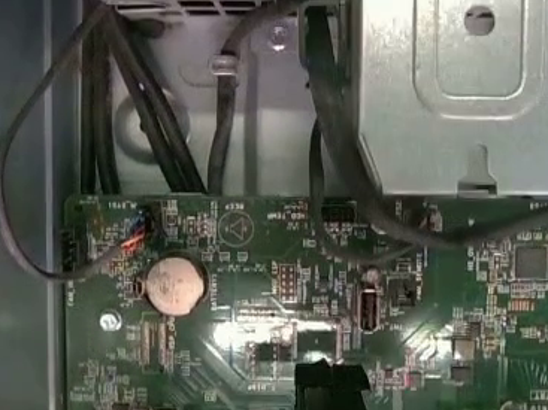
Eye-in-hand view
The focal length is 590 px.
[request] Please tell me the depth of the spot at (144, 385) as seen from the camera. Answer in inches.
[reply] 8.5
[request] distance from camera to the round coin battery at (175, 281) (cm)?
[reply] 20.5
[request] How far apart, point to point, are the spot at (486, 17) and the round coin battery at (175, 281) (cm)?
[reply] 13.3
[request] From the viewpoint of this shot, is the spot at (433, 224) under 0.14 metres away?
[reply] nope
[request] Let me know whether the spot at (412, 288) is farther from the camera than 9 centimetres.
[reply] yep
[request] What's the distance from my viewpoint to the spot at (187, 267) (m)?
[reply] 0.204
